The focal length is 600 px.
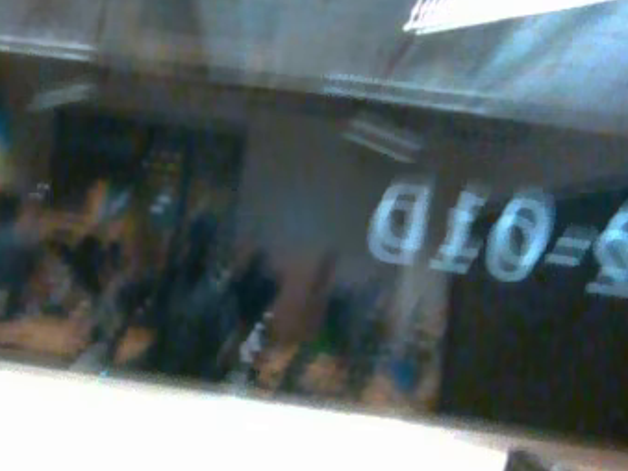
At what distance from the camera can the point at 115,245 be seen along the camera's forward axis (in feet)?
8.708

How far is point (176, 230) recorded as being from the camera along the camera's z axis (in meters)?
2.699

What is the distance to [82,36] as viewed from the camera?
261.7 centimetres

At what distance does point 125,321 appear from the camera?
265.2cm

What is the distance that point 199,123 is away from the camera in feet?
8.949

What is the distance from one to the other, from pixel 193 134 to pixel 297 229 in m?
0.641

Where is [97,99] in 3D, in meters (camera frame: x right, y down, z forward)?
(-0.994, -0.627, 2.658)

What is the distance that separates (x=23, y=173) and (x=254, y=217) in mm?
1079

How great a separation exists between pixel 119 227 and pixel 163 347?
23.21 inches

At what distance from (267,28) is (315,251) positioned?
1.004 metres

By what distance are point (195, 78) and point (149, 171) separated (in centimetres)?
47.1

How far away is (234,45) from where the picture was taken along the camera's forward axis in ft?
8.805

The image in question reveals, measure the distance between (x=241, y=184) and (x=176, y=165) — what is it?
309 millimetres

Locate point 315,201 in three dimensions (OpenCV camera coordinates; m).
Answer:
(-0.004, -0.153, 2.762)

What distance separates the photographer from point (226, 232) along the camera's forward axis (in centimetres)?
272.1

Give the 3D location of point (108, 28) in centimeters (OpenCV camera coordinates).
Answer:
(-92.8, -93.5, 262.8)

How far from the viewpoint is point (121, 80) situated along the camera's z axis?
105.34 inches

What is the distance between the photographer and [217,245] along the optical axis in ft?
8.907
